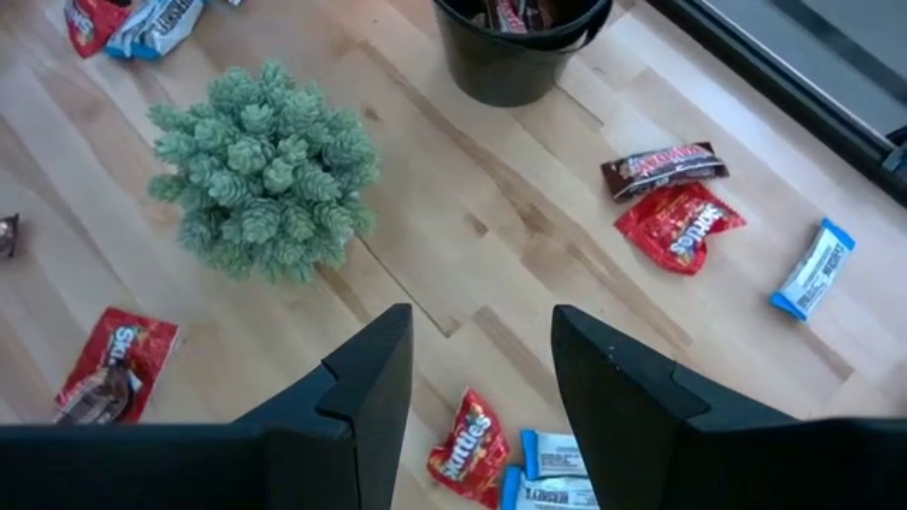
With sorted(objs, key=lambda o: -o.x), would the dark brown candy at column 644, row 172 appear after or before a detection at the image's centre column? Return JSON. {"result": "before"}
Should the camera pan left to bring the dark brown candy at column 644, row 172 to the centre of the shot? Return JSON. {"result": "no"}
